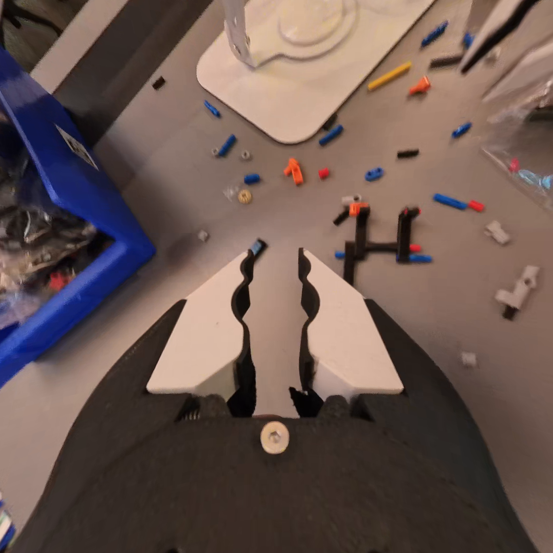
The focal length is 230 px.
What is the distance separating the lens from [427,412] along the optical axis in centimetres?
5.7

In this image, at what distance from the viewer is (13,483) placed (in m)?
0.230

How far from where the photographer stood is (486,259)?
17.6 centimetres

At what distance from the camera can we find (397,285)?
187 mm

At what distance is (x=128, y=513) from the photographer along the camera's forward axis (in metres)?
0.040

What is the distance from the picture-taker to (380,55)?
216 millimetres

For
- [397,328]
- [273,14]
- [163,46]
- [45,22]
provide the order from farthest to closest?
[45,22] → [163,46] → [273,14] → [397,328]

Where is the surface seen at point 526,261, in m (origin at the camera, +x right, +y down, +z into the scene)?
(0.184, -0.011, 0.171)

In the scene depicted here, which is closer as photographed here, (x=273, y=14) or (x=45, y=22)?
(x=273, y=14)

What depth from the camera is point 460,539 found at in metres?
0.037

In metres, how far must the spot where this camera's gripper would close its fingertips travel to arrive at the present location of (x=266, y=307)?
0.070

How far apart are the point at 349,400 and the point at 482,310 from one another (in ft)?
0.563

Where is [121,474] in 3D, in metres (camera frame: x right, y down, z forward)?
(-0.029, 0.038, 0.044)

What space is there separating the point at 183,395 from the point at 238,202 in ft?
0.648

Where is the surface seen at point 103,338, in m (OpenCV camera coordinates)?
(-0.175, 0.063, 0.235)

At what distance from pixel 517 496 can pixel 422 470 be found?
0.653 feet

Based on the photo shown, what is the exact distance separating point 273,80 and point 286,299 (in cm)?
22.3

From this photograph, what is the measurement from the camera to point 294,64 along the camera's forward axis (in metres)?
0.234

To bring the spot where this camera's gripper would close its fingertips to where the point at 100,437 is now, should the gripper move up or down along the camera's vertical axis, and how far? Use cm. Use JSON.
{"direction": "down", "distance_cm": 5.2}

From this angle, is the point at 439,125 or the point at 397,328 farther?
the point at 439,125

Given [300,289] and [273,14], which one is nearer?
[300,289]

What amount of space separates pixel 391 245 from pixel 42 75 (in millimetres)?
501

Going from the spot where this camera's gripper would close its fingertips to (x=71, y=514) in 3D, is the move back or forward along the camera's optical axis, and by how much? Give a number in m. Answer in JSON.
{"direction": "back", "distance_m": 0.112}

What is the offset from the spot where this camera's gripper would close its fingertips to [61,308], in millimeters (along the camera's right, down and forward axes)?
(-175, 41, 37)

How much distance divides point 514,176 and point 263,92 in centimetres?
23.3

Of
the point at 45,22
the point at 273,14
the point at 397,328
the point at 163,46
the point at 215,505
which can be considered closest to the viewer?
the point at 215,505

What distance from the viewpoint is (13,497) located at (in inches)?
8.96
